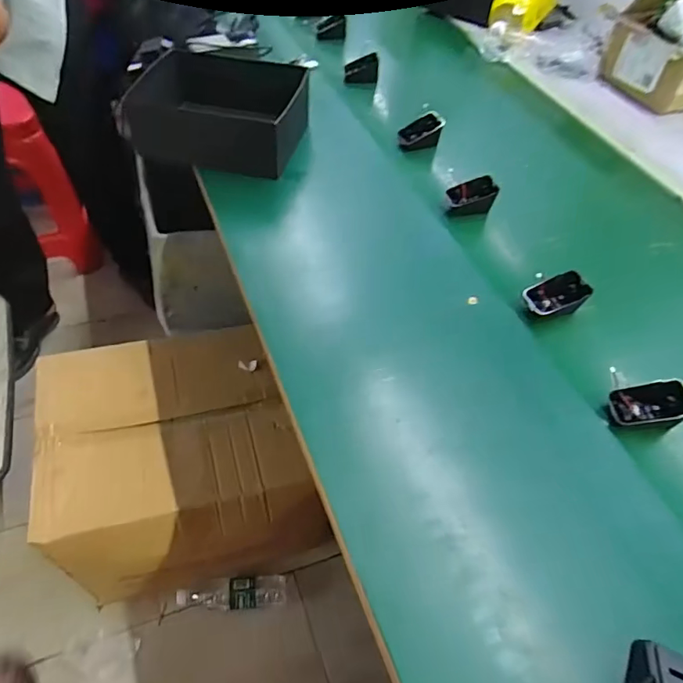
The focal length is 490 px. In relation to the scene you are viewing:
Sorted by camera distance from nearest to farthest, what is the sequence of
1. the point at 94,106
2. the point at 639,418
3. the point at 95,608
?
the point at 639,418 < the point at 95,608 < the point at 94,106

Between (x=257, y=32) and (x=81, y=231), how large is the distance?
86.0cm

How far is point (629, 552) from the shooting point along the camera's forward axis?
0.505 m

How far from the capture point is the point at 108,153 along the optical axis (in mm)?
1164

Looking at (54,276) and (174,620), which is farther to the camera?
(54,276)

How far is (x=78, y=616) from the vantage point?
3.046 feet

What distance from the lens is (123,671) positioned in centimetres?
90.1

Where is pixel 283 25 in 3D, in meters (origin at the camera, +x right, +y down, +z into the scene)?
(-0.128, -0.666, 1.107)

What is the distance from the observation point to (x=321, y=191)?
0.898 m

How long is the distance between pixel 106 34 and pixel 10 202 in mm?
494

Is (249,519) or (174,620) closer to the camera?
(249,519)

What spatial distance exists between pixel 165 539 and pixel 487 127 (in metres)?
1.032

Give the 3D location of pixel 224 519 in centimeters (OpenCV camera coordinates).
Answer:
(-19.5, 29.8, 78.6)

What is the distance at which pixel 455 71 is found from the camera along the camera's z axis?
1140 mm

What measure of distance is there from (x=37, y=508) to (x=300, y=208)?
66.1cm

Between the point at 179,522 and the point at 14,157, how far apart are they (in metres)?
1.175

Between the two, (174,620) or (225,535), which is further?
(174,620)

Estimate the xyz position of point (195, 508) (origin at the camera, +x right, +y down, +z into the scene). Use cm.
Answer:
(-23.8, 27.3, 76.9)

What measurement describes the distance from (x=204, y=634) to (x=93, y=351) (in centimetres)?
63.7

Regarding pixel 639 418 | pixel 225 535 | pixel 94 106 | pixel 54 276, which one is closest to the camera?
pixel 639 418

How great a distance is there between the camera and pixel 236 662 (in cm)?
97.9

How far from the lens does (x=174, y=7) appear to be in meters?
0.999

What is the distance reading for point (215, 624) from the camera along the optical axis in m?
1.004
